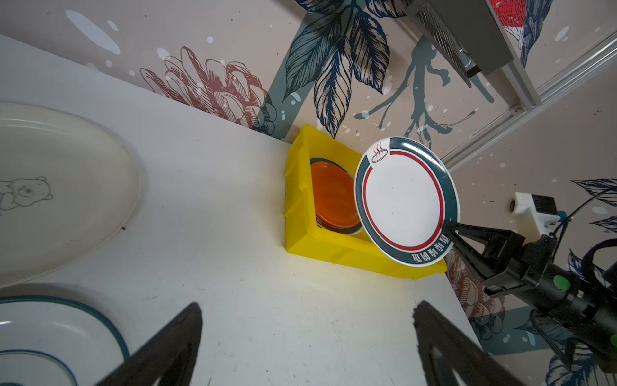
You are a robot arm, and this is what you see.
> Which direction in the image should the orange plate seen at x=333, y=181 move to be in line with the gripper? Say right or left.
Left.
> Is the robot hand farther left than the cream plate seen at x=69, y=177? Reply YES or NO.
NO.
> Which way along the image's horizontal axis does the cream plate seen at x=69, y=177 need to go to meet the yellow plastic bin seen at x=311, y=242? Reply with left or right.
Right.
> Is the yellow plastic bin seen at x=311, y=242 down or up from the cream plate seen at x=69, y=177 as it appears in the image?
Down.
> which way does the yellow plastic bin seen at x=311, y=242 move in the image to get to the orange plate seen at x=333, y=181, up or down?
Up.
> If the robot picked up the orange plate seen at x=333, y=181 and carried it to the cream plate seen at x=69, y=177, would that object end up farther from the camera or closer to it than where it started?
Closer.
